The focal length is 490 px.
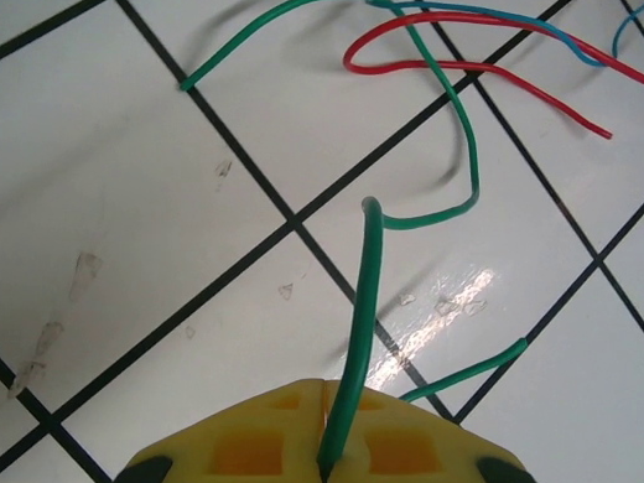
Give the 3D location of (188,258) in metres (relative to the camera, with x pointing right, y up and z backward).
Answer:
(-0.045, -0.005, -0.164)

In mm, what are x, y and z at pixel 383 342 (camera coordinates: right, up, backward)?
(23, -37, -184)

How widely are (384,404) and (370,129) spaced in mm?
128

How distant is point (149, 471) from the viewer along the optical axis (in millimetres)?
63

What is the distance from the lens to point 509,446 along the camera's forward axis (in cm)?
19.9

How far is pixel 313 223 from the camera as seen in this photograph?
178mm

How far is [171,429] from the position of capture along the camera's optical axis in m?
0.159

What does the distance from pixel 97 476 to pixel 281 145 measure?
0.123 metres

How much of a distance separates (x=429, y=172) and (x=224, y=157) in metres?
0.080

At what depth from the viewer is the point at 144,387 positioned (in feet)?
0.517

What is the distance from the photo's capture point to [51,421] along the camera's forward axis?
149 millimetres

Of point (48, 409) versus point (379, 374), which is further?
point (379, 374)

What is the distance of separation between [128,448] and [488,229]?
6.08 inches

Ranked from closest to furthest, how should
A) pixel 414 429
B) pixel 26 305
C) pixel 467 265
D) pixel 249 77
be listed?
pixel 414 429 < pixel 26 305 < pixel 249 77 < pixel 467 265

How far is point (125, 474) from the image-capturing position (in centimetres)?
6.2

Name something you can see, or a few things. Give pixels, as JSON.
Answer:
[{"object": "green cable", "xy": [363, 296]}]

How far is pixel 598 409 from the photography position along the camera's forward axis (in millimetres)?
214

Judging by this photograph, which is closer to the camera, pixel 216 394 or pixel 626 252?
pixel 216 394
